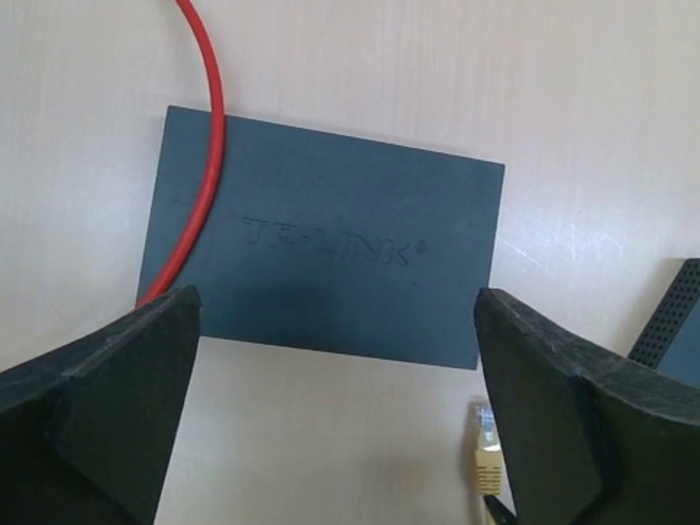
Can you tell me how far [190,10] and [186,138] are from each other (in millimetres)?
61

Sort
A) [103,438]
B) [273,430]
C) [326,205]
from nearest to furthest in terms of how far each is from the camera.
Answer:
[103,438] < [326,205] < [273,430]

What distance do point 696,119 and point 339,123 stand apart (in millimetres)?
199

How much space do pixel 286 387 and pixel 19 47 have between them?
0.203 metres

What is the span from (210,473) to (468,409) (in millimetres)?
130

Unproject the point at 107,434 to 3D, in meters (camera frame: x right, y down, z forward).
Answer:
(-0.041, 0.029, 0.097)

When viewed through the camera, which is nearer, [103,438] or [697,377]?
[103,438]

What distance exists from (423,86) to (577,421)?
232 millimetres

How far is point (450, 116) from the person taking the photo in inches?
11.33

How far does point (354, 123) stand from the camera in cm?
28.1

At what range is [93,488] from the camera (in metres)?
0.092

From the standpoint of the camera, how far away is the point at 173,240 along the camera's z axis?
245mm

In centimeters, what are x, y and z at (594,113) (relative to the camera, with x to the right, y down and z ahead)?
(13.2, -8.0, 29.8)

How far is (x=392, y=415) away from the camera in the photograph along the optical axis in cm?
28.5

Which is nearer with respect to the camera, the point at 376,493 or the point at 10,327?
the point at 10,327

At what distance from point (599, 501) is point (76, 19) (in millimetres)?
288

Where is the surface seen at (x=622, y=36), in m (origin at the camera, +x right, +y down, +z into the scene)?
(0.148, -0.123, 0.299)

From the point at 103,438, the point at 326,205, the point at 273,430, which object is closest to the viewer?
the point at 103,438

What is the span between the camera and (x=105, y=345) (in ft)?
0.339

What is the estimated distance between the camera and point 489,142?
291 mm

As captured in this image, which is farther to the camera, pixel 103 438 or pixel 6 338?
pixel 6 338

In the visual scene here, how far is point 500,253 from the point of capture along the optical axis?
0.293 m

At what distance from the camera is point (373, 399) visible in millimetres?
284
